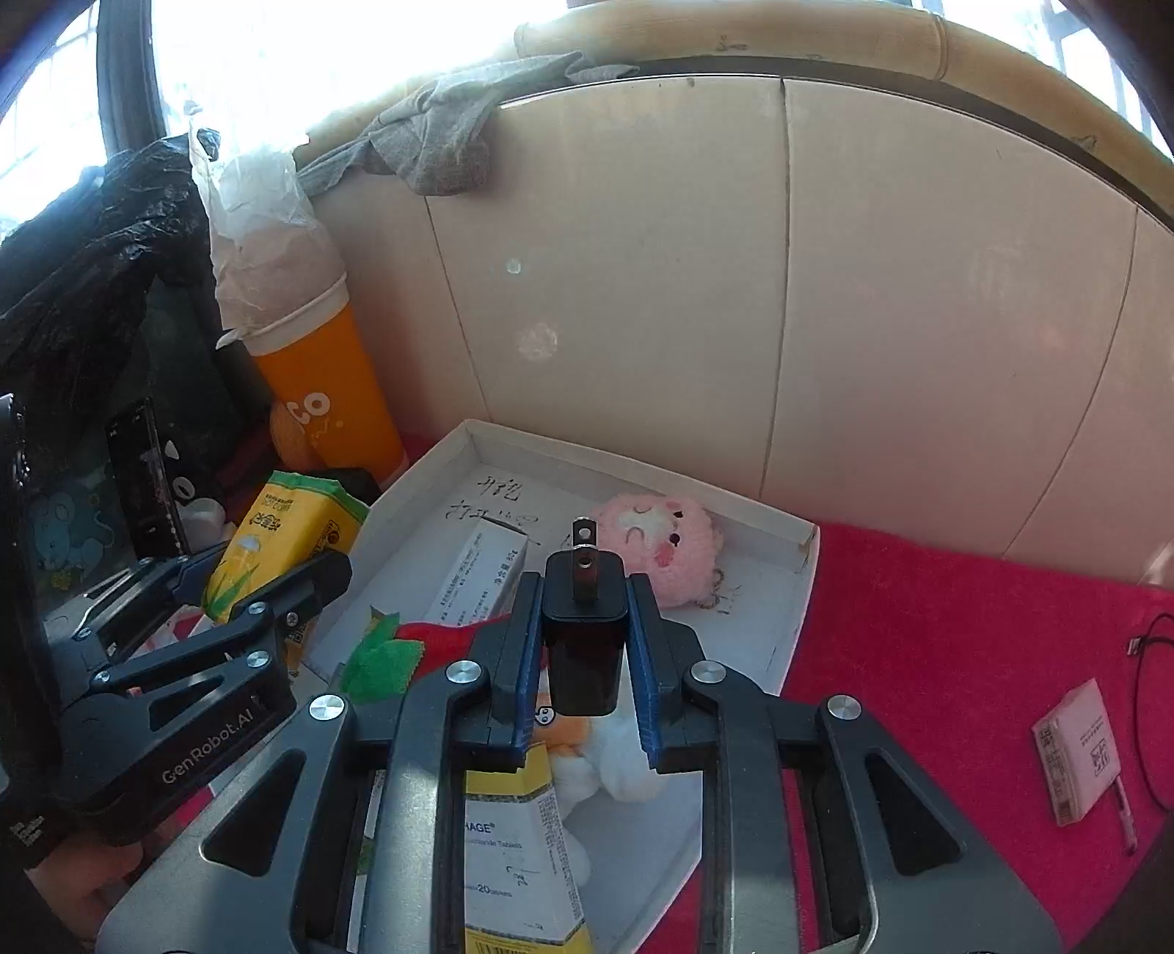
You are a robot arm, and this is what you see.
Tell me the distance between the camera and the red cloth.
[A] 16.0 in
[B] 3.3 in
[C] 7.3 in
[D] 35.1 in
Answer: [C] 7.3 in
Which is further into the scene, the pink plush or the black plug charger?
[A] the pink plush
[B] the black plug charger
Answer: [A] the pink plush
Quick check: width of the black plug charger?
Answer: 0.7 in.
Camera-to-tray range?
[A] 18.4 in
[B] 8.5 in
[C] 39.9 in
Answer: [B] 8.5 in
